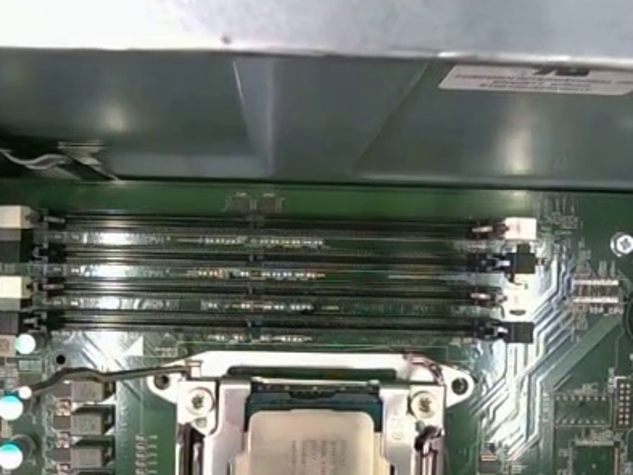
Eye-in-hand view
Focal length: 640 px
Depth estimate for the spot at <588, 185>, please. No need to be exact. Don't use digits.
Nineteen centimetres
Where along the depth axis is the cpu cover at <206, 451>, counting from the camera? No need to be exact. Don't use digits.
Nineteen centimetres
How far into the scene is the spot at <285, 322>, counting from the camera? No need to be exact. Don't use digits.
Twenty centimetres
